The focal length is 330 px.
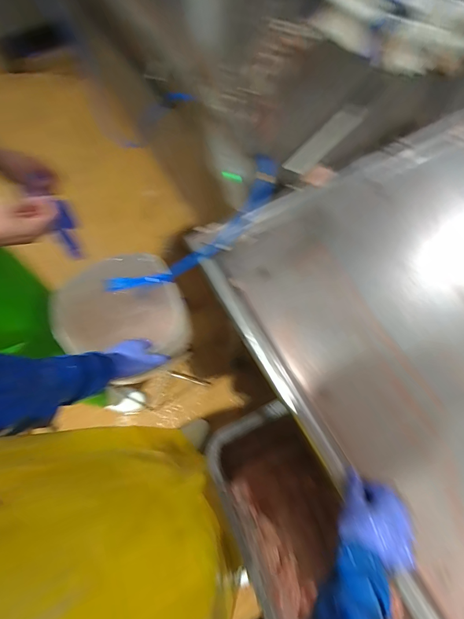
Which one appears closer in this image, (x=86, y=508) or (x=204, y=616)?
(x=86, y=508)

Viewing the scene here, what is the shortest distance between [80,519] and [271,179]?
2.321 feet

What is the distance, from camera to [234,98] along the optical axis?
0.551 metres

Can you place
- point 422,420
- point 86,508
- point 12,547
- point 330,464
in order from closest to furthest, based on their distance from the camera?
point 12,547, point 86,508, point 330,464, point 422,420

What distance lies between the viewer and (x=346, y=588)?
0.422m

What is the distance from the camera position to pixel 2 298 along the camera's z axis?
0.745m

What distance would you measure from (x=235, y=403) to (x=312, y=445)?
855mm

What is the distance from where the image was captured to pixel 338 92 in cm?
73.5

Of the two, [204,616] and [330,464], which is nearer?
[204,616]

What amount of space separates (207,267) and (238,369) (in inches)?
31.38

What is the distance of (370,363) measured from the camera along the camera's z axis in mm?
725

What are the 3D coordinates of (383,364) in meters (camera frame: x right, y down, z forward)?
(0.333, 0.120, 0.725)

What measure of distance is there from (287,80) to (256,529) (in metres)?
0.915

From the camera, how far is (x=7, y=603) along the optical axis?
0.603 feet

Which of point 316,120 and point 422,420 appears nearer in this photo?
point 422,420

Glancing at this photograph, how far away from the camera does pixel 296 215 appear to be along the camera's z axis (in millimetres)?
840

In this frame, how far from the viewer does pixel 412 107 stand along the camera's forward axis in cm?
90.5

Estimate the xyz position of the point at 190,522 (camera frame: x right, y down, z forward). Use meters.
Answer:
(-0.056, 0.289, 0.448)

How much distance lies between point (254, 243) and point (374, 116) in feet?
1.691

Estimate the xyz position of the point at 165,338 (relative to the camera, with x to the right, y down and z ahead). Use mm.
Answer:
(-168, 73, 830)

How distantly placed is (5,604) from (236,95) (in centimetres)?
64.4

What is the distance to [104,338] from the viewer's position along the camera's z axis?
85.2 centimetres

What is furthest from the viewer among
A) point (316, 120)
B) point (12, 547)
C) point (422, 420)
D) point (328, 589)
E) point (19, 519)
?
point (316, 120)
